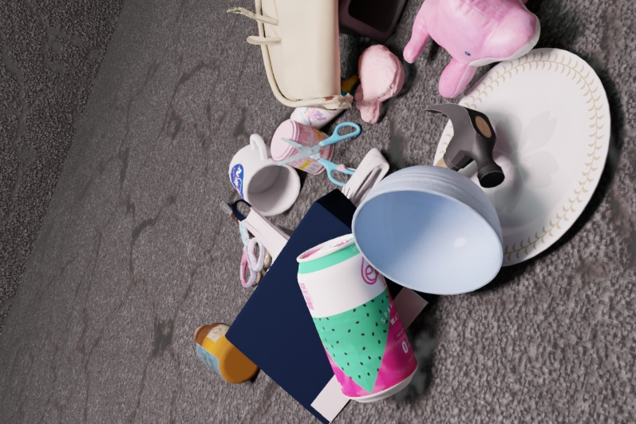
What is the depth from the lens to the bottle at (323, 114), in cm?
112.5
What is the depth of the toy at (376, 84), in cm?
103.1
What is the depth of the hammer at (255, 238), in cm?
121.2
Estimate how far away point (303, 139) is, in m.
1.08
